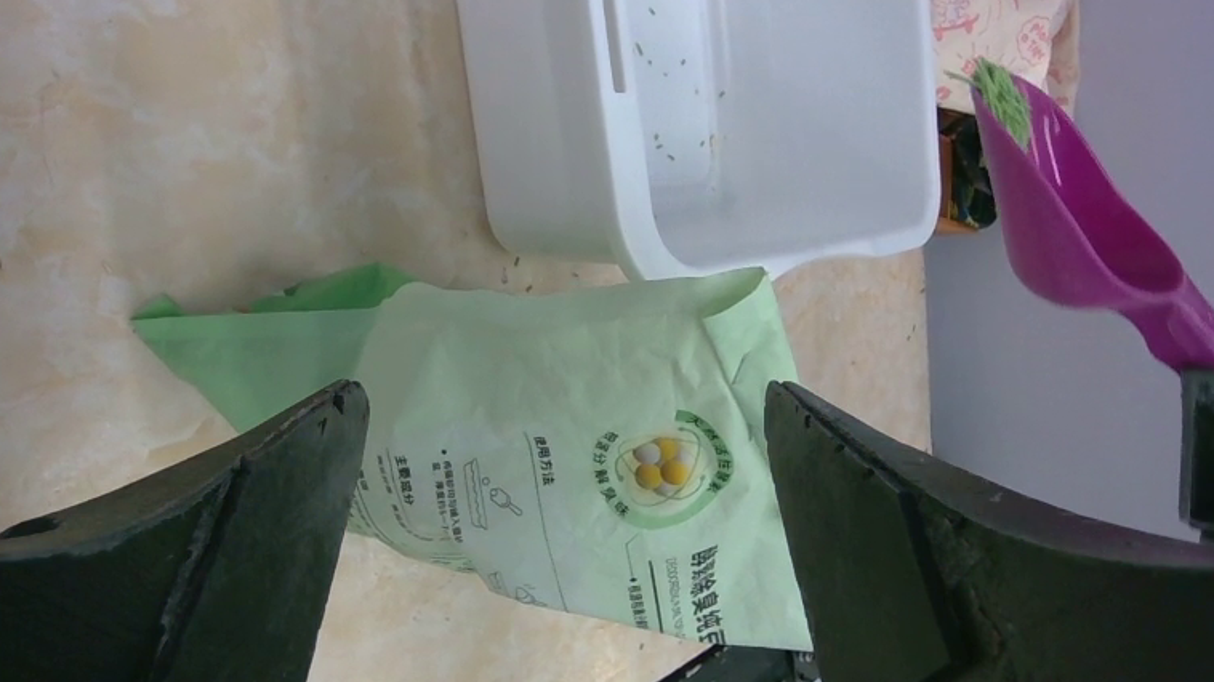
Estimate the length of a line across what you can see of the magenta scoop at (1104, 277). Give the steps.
True size ≈ 14.5 cm
Opposite edges: (975, 110), (1177, 370)
Size in the image = √((1177 - 975)² + (370 - 110)²) = 329 px
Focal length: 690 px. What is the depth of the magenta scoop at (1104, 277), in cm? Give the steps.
Depth = focal length × true size / size in the image = 690 × 14.5 / 329 = 30.4 cm
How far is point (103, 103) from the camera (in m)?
0.286
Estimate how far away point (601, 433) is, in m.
0.225
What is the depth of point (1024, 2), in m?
0.566
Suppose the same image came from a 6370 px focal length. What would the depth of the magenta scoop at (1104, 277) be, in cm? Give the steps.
Depth = focal length × true size / size in the image = 6370 × 14.5 / 329 = 280.7 cm
